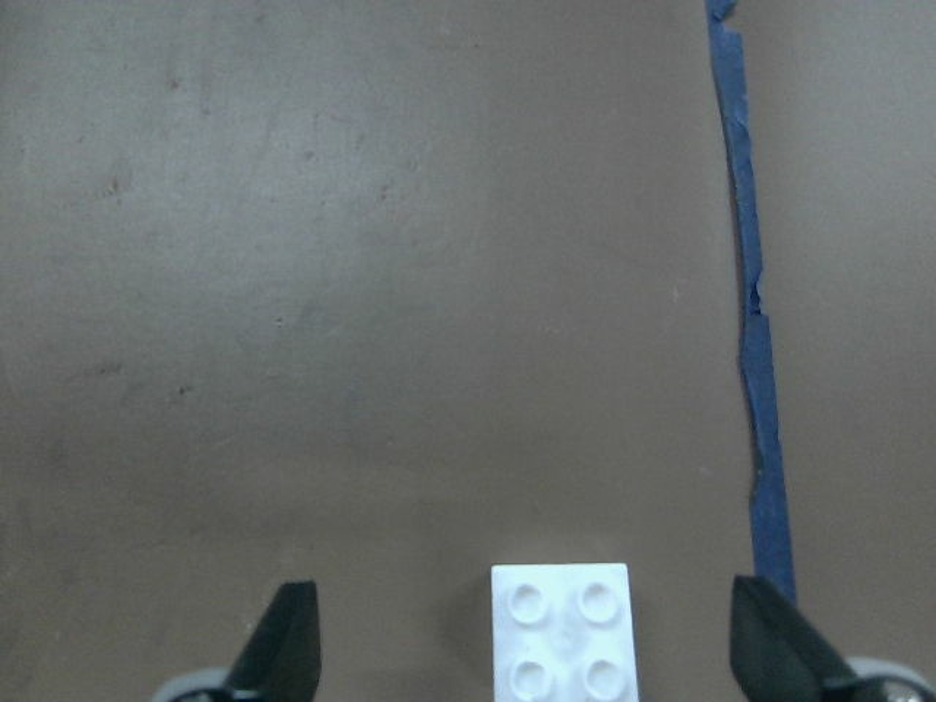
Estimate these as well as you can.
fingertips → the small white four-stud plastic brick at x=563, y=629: 1.2 centimeters
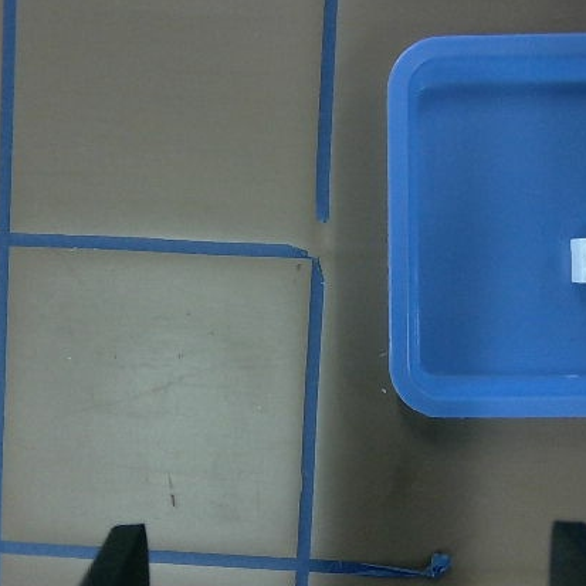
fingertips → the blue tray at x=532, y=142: 39.5 centimeters
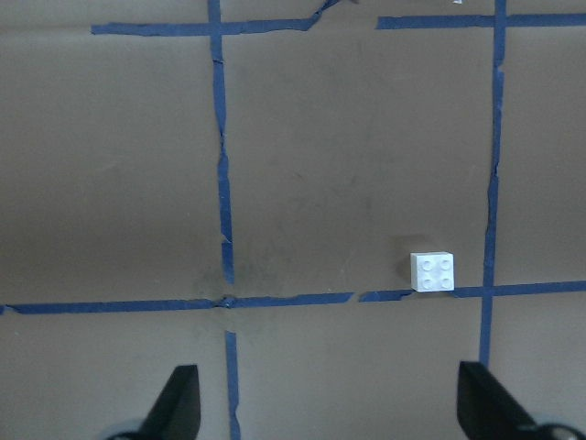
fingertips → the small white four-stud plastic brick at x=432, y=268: 23.1 centimeters
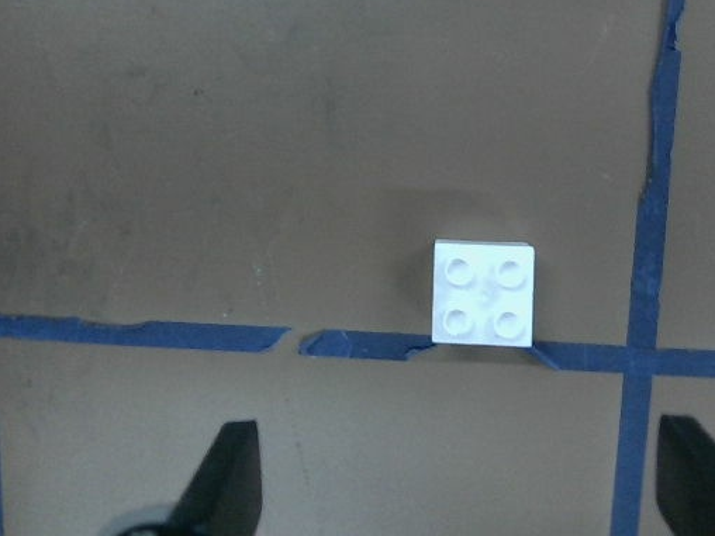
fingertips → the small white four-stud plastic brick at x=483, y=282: 5.7 centimeters
